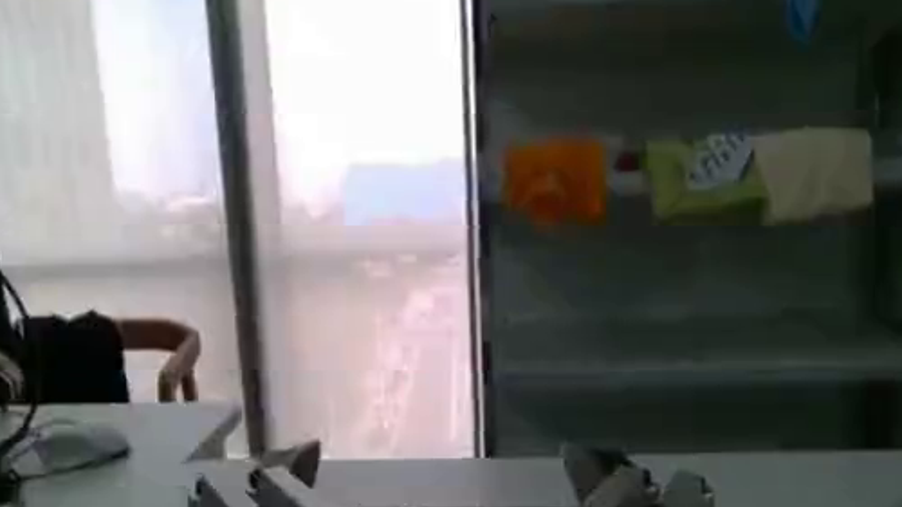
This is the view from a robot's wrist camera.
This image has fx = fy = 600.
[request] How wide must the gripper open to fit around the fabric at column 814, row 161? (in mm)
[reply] 188
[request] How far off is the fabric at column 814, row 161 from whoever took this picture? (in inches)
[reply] 41.1
